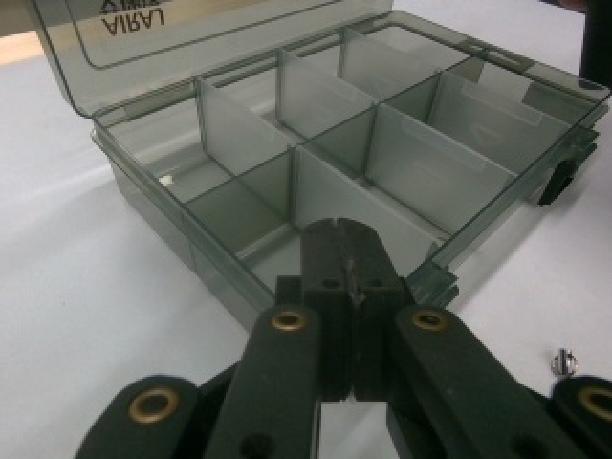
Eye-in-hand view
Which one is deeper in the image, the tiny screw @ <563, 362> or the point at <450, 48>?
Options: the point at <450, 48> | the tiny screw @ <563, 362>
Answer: the point at <450, 48>
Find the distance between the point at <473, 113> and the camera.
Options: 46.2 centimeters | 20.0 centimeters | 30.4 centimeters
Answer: 20.0 centimeters
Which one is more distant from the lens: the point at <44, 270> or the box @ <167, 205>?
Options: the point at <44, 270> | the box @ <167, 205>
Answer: the point at <44, 270>
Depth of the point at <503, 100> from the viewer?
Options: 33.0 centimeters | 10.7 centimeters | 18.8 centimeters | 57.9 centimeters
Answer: 18.8 centimeters
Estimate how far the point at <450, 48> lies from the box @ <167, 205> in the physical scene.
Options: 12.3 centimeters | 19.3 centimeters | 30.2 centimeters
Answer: 19.3 centimeters
